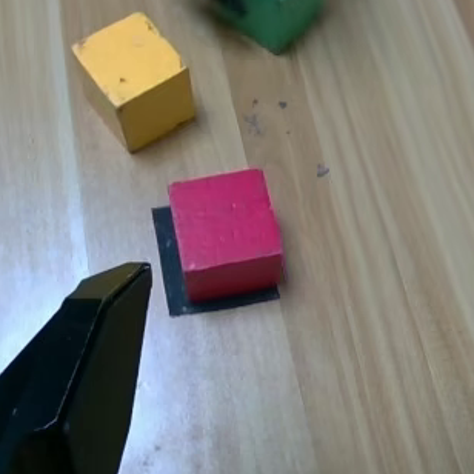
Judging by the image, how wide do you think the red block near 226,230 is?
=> ~1.6 inches
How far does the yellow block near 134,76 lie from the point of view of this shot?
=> ~10.7 inches
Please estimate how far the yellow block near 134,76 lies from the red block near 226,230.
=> ~3.4 inches
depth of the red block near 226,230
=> ~9.6 inches
